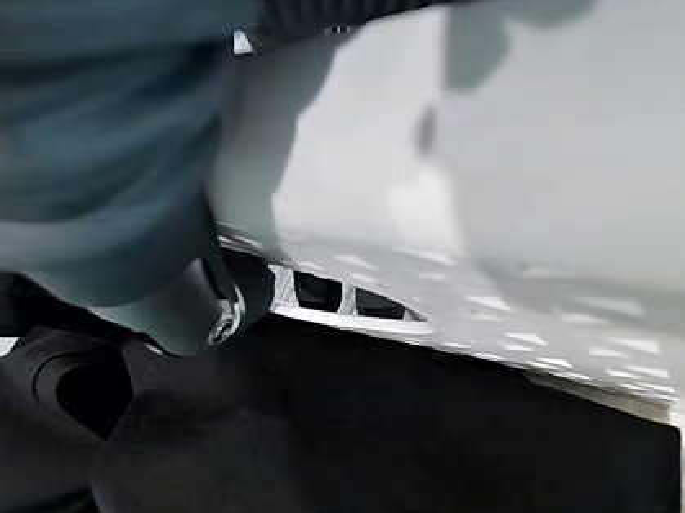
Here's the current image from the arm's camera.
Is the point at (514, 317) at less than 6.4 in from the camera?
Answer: Yes
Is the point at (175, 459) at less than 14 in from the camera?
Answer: Yes
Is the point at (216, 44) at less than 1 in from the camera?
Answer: No
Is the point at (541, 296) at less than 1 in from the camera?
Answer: No
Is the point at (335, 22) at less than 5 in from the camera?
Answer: Yes
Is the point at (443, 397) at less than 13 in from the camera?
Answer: Yes
